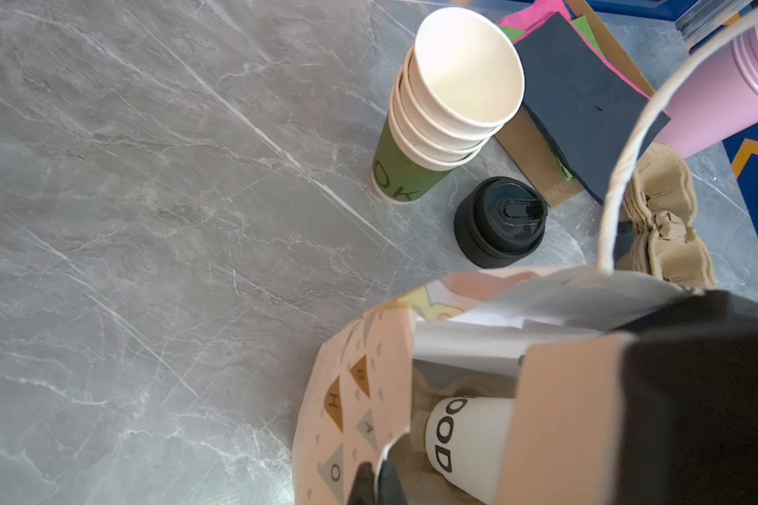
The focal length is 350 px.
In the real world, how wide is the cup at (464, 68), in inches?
roughly 3.4 inches

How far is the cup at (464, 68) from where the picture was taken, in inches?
roughly 10.3 inches

